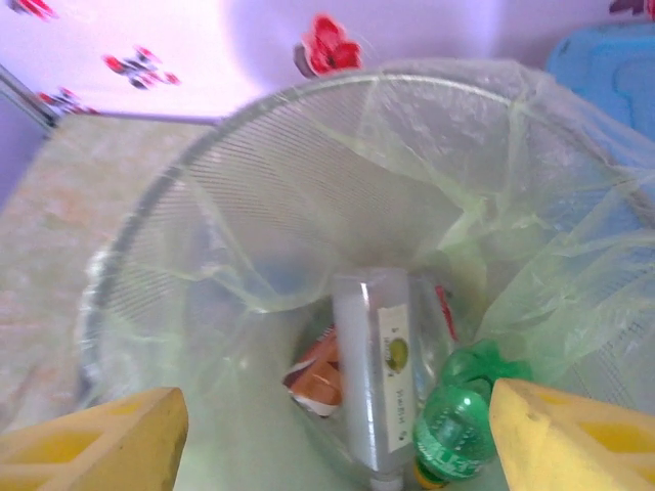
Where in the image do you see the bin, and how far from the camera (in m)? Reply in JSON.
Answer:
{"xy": [204, 204], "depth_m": 0.241}

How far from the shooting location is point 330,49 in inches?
18.39

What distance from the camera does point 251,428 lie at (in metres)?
0.296

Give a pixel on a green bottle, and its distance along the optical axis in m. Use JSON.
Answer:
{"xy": [454, 419], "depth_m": 0.287}

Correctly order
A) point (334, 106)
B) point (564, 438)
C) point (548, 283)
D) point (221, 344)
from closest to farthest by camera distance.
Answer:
point (564, 438), point (548, 283), point (334, 106), point (221, 344)

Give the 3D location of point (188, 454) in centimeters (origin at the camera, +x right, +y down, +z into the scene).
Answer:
(-7.5, 11.0, 20.9)

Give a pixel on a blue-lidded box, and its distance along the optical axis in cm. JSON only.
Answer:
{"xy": [614, 60], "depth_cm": 31.6}

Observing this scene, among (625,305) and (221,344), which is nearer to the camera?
(625,305)

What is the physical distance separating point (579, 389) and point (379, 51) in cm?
39.6

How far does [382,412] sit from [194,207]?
230 millimetres

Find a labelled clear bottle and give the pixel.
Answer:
(374, 377)

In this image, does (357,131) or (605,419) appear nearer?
(605,419)

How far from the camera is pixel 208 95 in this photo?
1.963 feet

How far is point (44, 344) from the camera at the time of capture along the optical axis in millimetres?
530

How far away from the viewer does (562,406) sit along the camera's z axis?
7.4 cm

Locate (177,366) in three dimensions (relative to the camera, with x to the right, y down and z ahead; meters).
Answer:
(-0.089, 0.070, 0.232)

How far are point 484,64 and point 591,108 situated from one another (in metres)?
0.057

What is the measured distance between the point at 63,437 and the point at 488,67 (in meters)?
0.229

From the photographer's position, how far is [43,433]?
0.231ft

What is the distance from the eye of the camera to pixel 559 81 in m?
0.319

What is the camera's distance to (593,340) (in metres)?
0.182
